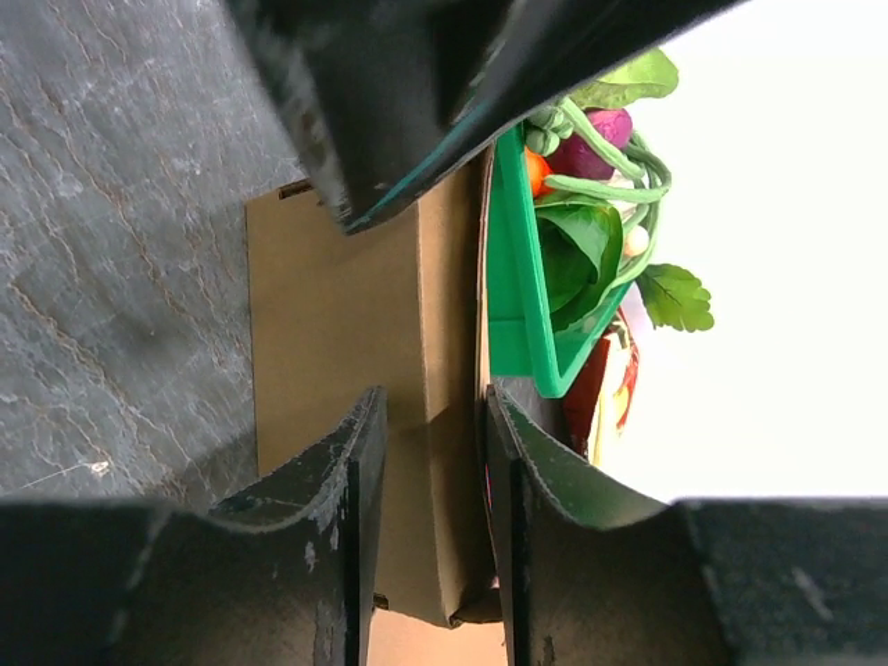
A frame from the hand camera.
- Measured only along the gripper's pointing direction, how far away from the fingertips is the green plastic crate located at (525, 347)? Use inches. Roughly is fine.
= 4
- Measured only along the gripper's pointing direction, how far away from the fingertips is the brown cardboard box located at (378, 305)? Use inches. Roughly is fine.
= 1
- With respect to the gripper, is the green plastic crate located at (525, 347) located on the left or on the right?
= right
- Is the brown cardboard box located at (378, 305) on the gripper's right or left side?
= left
